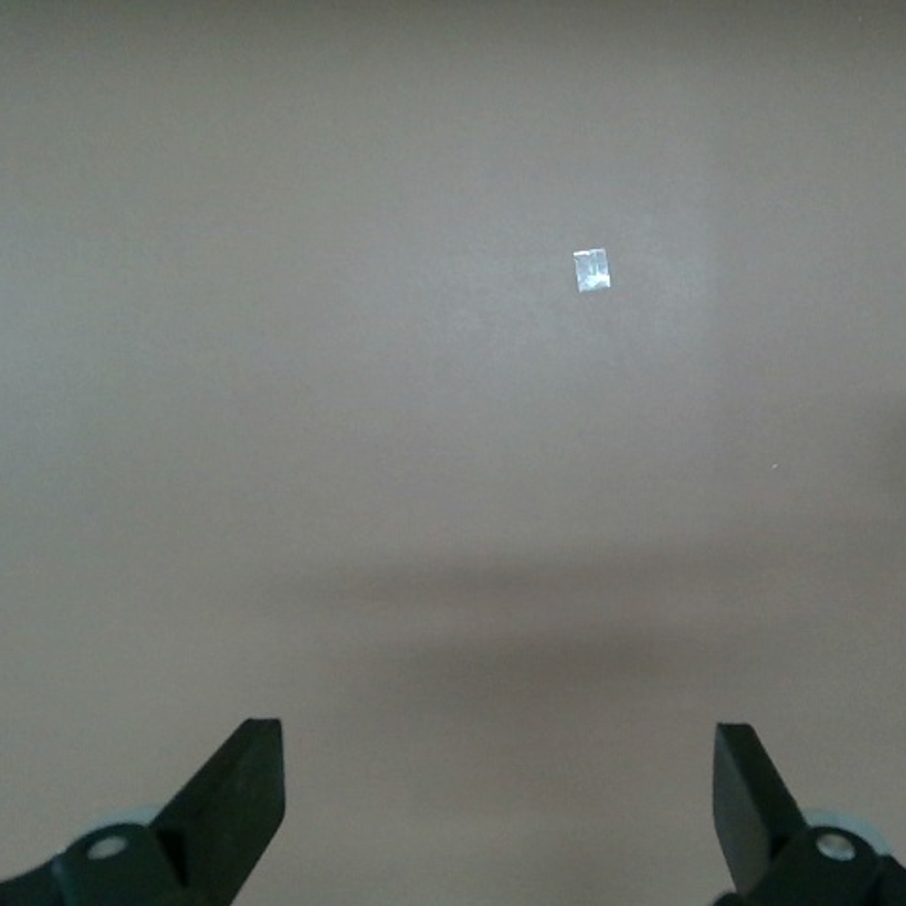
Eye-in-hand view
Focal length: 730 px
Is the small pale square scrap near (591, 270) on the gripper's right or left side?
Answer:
Right.
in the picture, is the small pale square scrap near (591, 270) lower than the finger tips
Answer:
No.
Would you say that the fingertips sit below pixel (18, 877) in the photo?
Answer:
No.
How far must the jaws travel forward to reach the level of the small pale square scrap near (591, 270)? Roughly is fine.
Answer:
0.41 m.
